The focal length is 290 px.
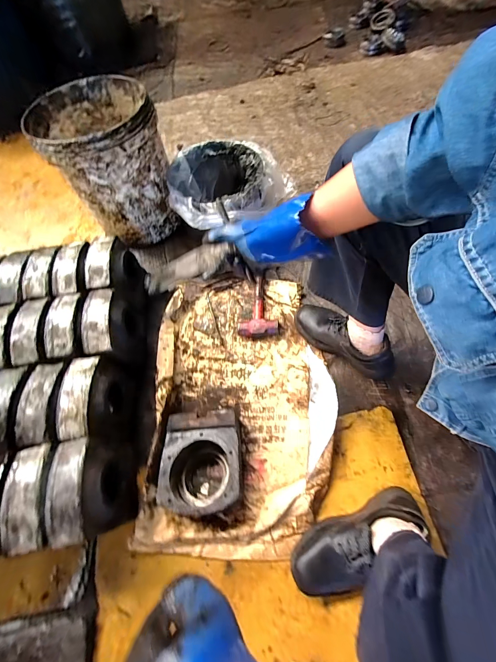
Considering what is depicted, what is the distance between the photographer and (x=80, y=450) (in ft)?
1.834

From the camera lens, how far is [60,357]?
64.0 cm

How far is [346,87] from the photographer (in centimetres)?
110.6

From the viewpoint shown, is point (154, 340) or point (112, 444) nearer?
point (112, 444)

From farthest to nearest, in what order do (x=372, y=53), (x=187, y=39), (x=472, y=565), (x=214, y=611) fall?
(x=187, y=39) > (x=372, y=53) > (x=472, y=565) > (x=214, y=611)

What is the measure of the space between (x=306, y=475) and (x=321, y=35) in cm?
171.6

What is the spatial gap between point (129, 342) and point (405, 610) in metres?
0.641

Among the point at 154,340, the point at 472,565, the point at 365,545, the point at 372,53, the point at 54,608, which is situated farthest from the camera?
the point at 372,53

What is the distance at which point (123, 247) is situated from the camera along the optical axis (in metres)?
0.743

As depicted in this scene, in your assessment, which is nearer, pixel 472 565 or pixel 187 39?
pixel 472 565

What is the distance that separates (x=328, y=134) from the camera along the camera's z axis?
1038 millimetres

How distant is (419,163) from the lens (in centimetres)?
26.2

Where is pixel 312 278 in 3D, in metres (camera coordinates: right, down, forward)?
(0.142, -0.116, 0.615)

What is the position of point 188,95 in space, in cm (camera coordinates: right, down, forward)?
(-24.6, -100.6, 119.8)

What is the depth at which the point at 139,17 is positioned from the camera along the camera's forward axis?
1394 mm

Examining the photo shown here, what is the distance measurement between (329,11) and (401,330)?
1.541 m

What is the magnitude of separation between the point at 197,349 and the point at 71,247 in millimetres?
401

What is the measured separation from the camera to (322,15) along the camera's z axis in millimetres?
1264

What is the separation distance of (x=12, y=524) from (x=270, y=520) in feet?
1.414

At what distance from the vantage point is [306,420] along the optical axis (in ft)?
2.218

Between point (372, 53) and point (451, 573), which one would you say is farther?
point (372, 53)

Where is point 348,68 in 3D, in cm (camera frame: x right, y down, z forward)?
(43.2, -111.8, 114.5)

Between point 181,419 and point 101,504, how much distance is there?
191mm
